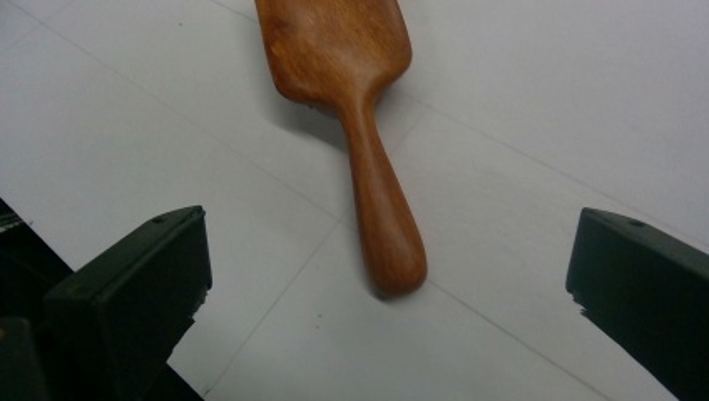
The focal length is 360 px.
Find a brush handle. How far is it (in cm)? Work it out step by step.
Pixel: (390, 238)
Edges: (357, 105), (404, 293)
Size in pixels = √((404 - 357)² + (293 - 105)²) = 194 px
Actual size ≈ 10.0 cm
Depth = focal length × actual size / size in pixels = 360 × 10.0 / 194 = 18.6 cm
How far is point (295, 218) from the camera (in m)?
0.205
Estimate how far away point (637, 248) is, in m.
0.072
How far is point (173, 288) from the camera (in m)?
0.075
